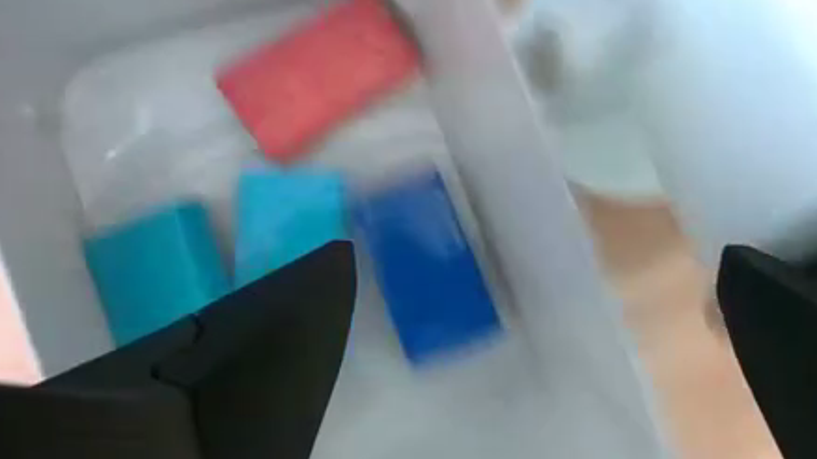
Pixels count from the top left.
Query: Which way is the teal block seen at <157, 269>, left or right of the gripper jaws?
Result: left
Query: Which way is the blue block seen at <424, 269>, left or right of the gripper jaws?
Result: left
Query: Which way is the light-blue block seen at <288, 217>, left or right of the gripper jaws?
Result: left
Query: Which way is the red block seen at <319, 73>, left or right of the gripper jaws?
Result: left
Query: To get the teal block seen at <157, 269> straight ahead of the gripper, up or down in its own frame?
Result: down
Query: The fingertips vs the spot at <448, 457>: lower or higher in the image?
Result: higher
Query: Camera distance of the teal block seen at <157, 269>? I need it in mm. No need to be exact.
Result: roughly 181mm
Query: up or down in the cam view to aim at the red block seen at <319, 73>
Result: up
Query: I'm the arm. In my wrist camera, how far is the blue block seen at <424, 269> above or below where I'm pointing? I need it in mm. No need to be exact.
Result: down by 51mm
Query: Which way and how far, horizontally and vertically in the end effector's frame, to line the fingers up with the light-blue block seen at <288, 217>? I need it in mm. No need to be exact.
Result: left by 73mm, down by 29mm
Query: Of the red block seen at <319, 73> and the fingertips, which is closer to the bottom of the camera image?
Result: the fingertips
